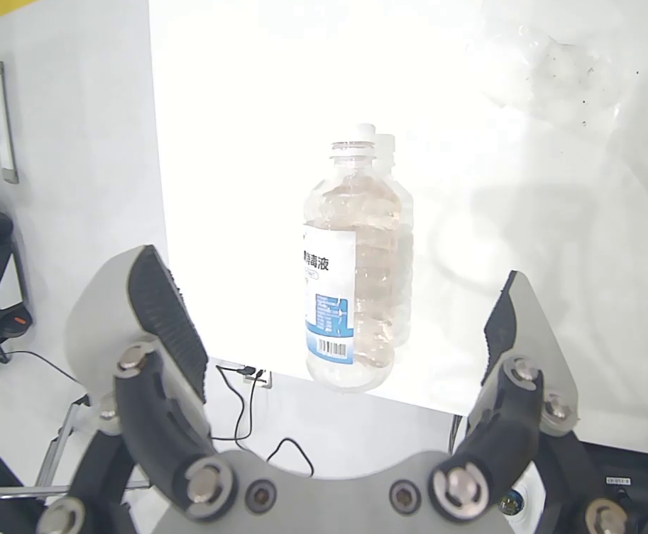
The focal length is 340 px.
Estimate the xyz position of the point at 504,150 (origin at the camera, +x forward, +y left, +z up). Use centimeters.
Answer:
(21.5, -11.9, 7.7)

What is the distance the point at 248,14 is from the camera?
0.26 m

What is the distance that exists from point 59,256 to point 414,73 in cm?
160.8

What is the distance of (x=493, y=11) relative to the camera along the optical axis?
0.647ft

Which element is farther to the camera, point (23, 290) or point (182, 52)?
point (23, 290)

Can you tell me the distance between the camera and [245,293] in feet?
1.06

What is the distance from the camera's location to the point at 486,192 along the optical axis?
225mm

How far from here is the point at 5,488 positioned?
1052 millimetres

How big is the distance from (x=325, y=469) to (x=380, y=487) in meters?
1.24

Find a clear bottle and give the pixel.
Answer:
(353, 249)

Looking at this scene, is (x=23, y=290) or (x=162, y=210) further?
(x=23, y=290)

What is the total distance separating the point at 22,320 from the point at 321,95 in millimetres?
1895

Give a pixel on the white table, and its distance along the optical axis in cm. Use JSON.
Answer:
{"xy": [292, 22], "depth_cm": 24.6}

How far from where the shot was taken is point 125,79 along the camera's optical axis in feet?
3.48

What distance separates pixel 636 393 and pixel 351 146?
26.0 cm

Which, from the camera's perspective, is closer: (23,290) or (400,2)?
(400,2)

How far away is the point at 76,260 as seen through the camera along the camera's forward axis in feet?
4.37

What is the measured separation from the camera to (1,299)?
4.776ft

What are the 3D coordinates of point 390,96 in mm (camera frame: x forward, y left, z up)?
(233, -46, 120)
